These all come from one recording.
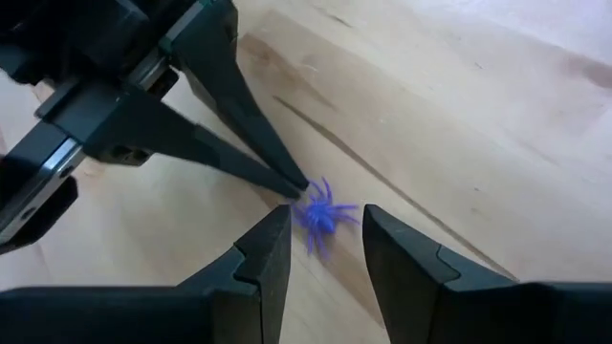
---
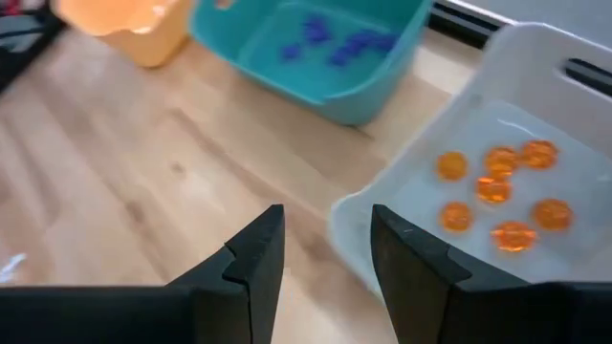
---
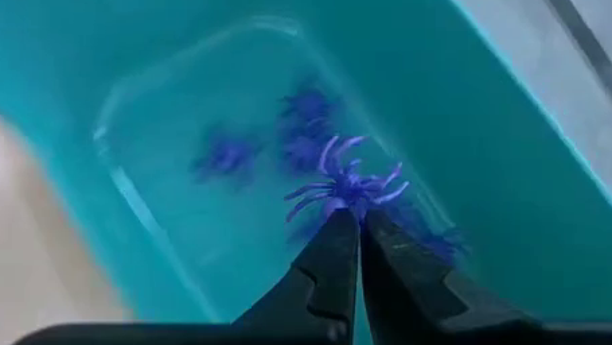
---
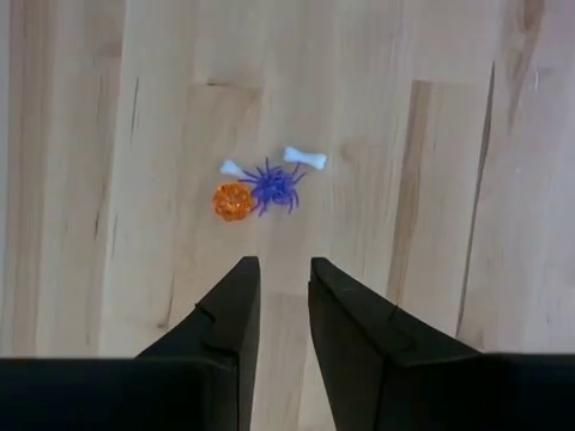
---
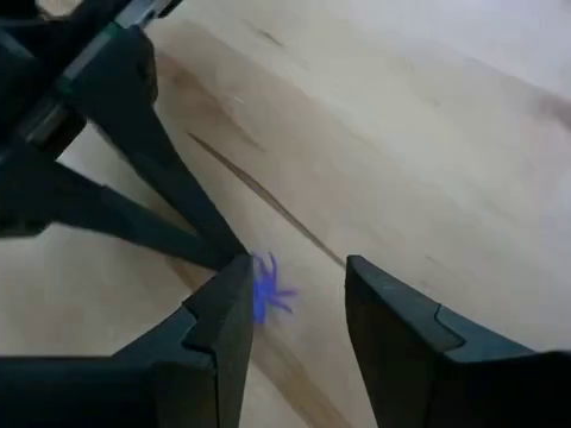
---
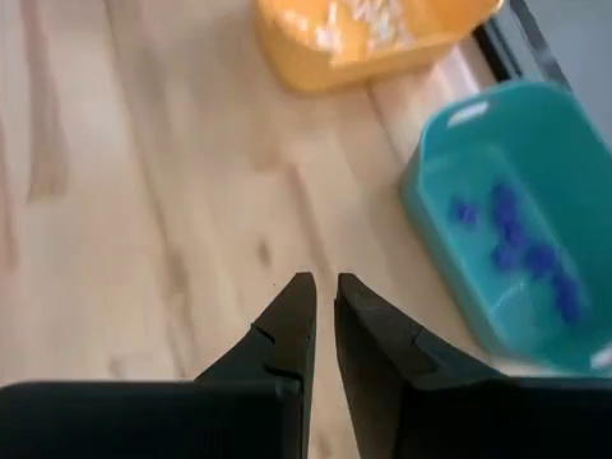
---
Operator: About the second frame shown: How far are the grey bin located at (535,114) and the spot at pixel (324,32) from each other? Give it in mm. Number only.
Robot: 215
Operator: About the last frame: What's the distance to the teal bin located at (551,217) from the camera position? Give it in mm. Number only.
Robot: 367
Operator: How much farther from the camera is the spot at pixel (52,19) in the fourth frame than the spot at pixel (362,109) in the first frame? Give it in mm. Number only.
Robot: 76
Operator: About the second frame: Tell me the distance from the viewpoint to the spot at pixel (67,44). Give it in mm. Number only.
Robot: 483
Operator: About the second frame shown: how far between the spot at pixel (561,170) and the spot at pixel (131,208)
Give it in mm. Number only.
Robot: 398
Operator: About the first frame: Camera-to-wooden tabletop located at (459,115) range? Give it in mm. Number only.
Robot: 133
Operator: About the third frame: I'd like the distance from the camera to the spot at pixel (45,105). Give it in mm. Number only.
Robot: 159
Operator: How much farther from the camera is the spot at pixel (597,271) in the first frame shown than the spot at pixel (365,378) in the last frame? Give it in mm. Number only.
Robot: 20
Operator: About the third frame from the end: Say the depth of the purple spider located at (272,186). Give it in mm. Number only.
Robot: 234
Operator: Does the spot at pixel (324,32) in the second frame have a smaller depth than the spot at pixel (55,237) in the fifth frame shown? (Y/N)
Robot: N
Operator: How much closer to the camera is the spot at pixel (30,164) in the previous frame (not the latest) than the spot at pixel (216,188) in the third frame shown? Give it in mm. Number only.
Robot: 95
